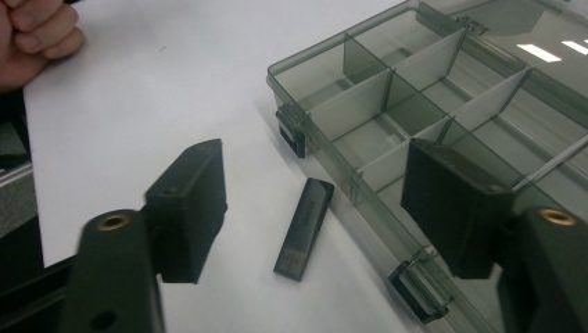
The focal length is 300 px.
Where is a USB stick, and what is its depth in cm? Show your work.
Pixel: (305, 229)
Endpoints: (286, 277), (322, 181)
Apparent size = sqrt((322 - 286)^2 + (277 - 181)^2) = 103 px
True size: about 6.0 cm
Depth = focal length * true size / apparent size = 300 * 6.0 / 103 = 17.5 cm
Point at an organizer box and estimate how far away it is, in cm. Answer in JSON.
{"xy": [388, 90], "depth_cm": 20.0}
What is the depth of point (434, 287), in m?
0.13
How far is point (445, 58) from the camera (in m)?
0.21
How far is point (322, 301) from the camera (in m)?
0.16
